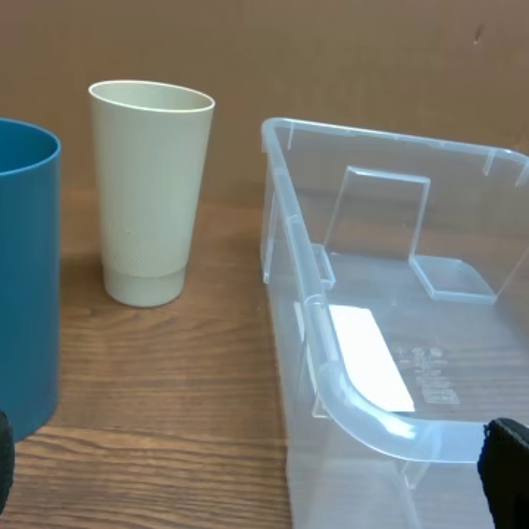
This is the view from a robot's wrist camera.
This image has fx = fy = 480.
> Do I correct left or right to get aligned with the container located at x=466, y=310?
Right.
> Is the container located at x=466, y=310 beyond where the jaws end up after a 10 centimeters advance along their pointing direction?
Yes.
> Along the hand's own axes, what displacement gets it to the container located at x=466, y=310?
Right: 20.7 centimeters, down: 16.9 centimeters, forward: 32.4 centimeters.
